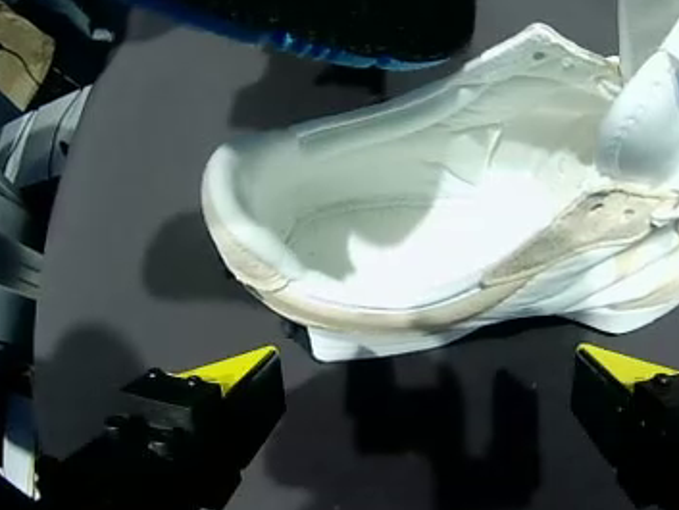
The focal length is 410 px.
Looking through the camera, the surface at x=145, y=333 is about 24.0 centimeters away.
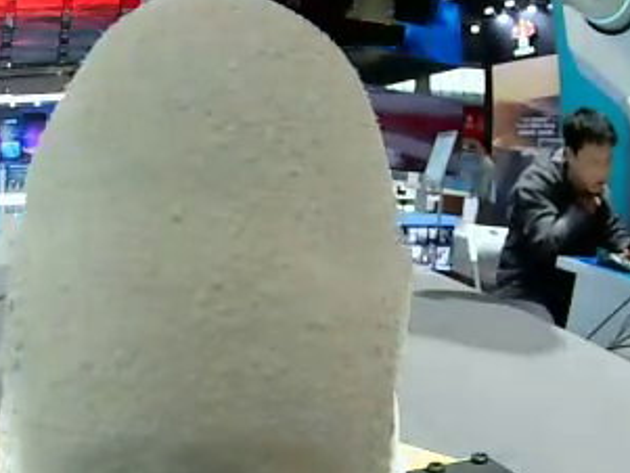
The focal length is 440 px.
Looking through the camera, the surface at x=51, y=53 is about 449.4 centimeters away.
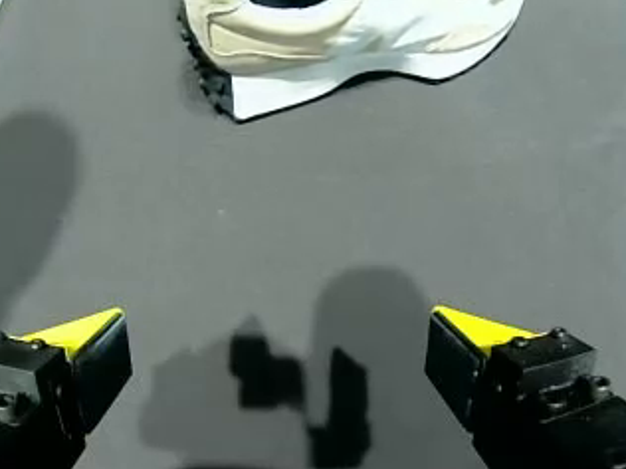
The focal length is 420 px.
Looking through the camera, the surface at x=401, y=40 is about 26.1 centimeters away.
